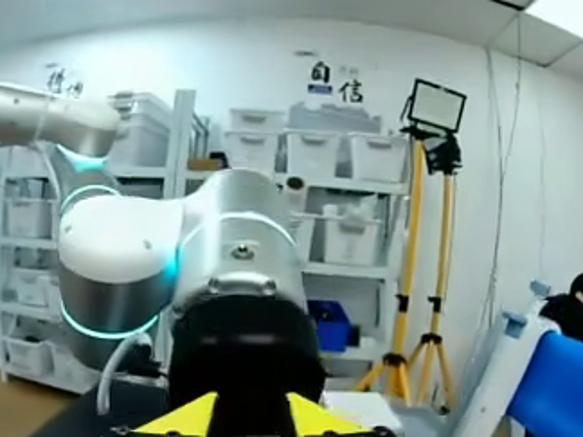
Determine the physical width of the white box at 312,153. 0.8 feet
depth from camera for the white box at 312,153 6.0 feet
